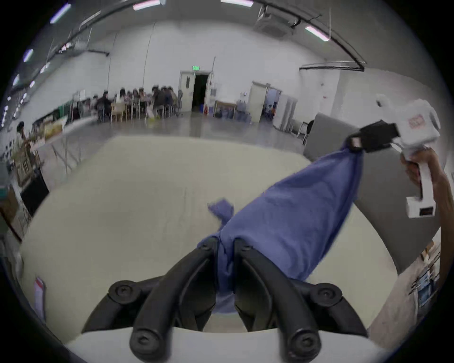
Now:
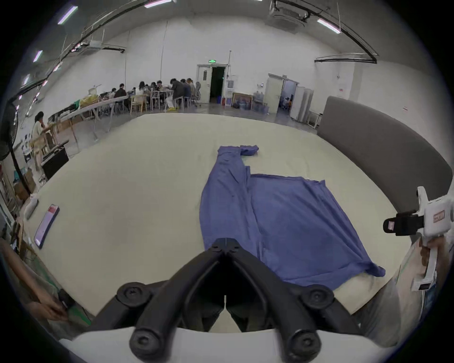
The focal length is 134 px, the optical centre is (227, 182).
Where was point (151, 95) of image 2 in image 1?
[132, 104]
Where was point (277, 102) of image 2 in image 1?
[259, 111]
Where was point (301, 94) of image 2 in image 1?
[284, 103]
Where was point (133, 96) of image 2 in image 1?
[114, 104]
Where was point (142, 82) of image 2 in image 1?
[123, 89]
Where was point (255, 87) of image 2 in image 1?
[238, 96]
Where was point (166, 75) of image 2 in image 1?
[149, 80]
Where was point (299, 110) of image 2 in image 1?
[282, 119]
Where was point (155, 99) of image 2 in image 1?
[136, 108]
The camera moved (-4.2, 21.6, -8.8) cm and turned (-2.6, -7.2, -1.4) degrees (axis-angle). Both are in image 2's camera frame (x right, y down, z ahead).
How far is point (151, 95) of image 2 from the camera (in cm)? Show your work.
Match in image 1: (132, 104)
Lens distortion: too large to triangulate
Depth ≈ 394.0 cm
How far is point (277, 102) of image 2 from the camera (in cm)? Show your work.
Match in image 1: (259, 111)
Lens distortion: too large to triangulate
Depth ≈ 606.2 cm
